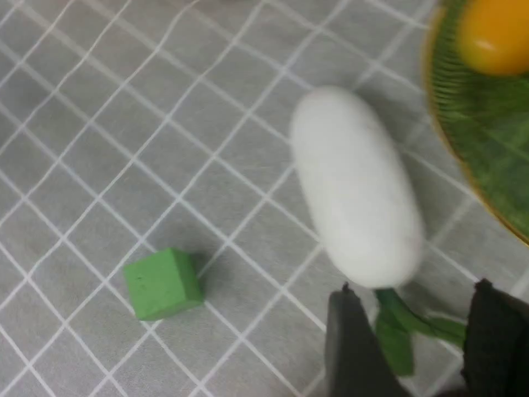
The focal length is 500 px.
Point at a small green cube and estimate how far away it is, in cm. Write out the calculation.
Position in the image: (160, 276)
Opposite edges: (130, 295), (194, 273)
Apparent size = sqrt((194 - 130)^2 + (295 - 273)^2) = 68 px
Actual size ≈ 4.4 cm
Depth = focal length * actual size / apparent size = 500 * 4.4 / 68 = 32.4 cm
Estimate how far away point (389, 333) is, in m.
0.29
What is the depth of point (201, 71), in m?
0.39
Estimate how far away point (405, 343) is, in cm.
29.0
